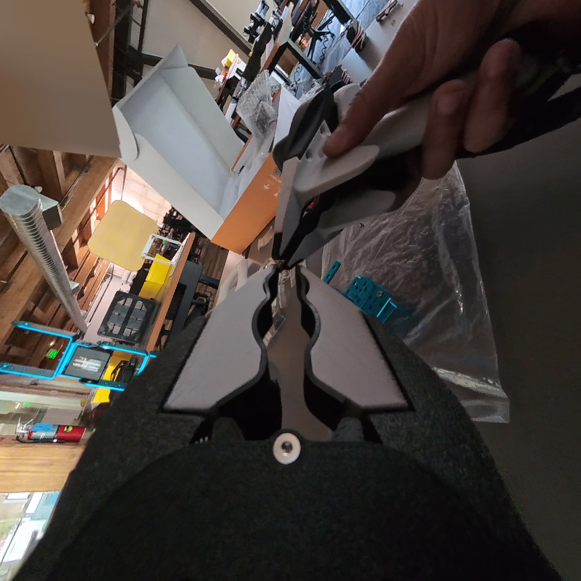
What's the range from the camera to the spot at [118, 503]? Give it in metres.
0.044 metres
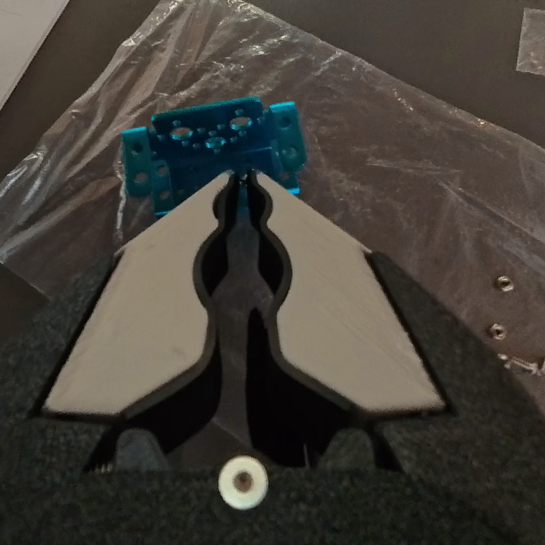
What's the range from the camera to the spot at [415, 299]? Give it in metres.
0.087 metres
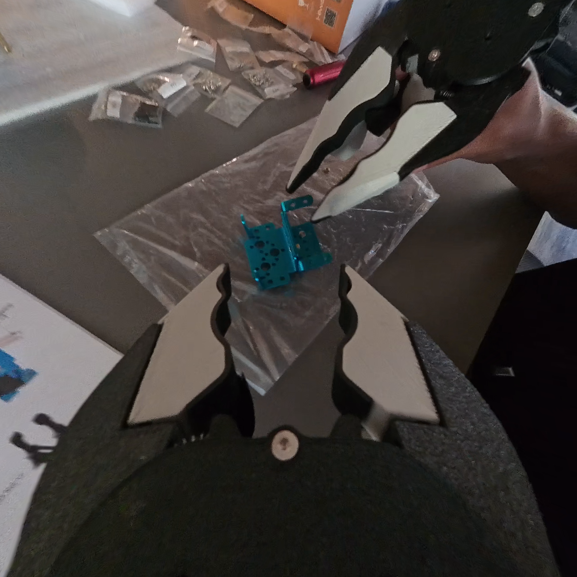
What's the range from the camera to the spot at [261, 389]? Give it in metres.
0.169 metres
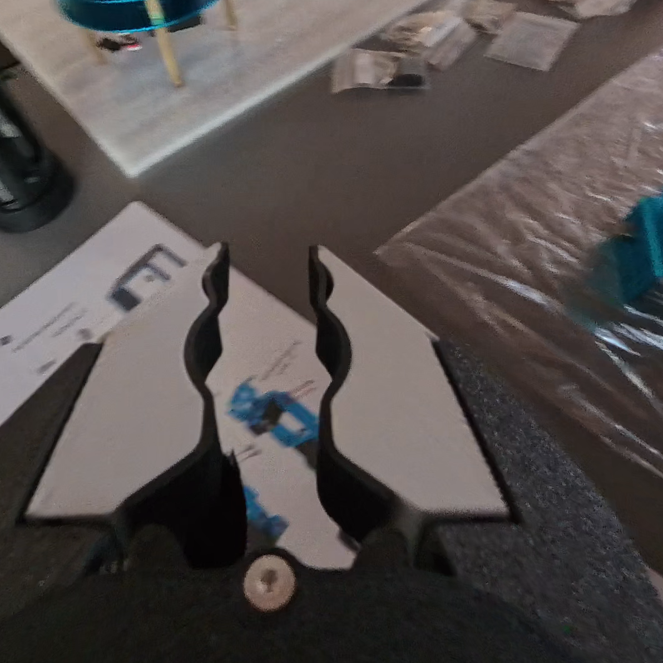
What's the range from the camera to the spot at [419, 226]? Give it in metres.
0.238 metres
